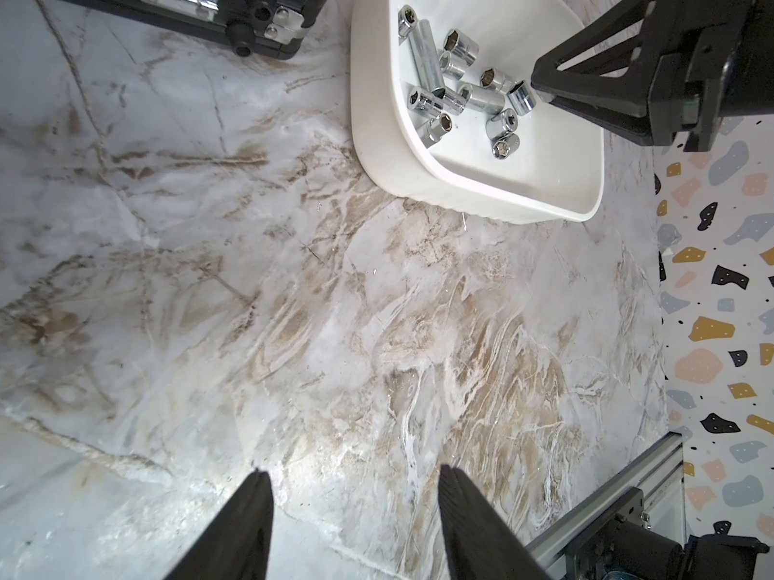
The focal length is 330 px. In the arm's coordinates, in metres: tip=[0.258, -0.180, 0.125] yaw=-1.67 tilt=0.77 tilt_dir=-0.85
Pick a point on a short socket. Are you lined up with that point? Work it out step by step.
Short socket: at (503, 123)
Where the gripper would land, going straight down: (251, 406)
Offset right in the image ≈ 0.210 m
Offset up in the image ≈ 0.210 m
Image right, in the arm's axes = (cos(yaw), sin(yaw)) = (cos(-1.67), sin(-1.67)) = (-0.099, -0.995)
Image up, in the arm's axes = (-sin(yaw), cos(yaw)) = (0.995, -0.099)
Move = offset right × image right + offset up × image up = 0.210 × (-0.099, -0.995) + 0.210 × (0.995, -0.099) = (0.188, -0.230) m
Goal = tip + move = (0.258, -0.180) + (0.188, -0.230) = (0.446, -0.410) m
Distance to move = √(0.188² + (-0.230)²) = 0.297 m
Lined up (within 0.02 m)? 0.297 ≥ 0.02, so no
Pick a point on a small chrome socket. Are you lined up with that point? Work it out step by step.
Small chrome socket: at (432, 131)
Where the gripper would land, going straight down: (251, 406)
Offset right in the image ≈ 0.123 m
Offset up in the image ≈ 0.178 m
Image right, in the arm's axes = (cos(yaw), sin(yaw)) = (cos(-1.67), sin(-1.67)) = (-0.099, -0.995)
Image up, in the arm's axes = (-sin(yaw), cos(yaw)) = (0.995, -0.099)
Move = offset right × image right + offset up × image up = 0.123 × (-0.099, -0.995) + 0.178 × (0.995, -0.099) = (0.165, -0.140) m
Goal = tip + move = (0.258, -0.180) + (0.165, -0.140) = (0.423, -0.320) m
Distance to move = √(0.165² + (-0.140)²) = 0.216 m
Lined up (within 0.02 m)? 0.216 ≥ 0.02, so no
